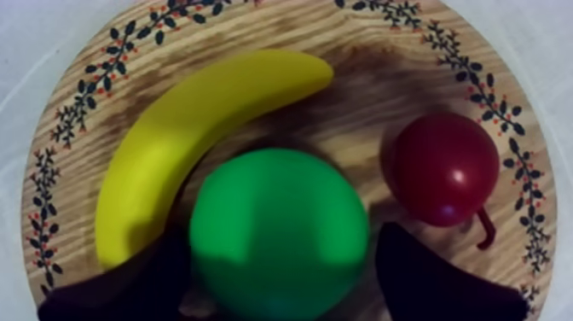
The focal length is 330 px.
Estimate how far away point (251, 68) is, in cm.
12.5
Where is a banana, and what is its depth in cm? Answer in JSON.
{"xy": [188, 137], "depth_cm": 12.1}
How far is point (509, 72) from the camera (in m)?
0.148
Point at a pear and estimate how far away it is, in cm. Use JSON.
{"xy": [278, 217], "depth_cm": 10.1}
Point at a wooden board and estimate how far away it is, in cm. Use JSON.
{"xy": [358, 95], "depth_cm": 15.1}
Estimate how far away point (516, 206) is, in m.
0.146
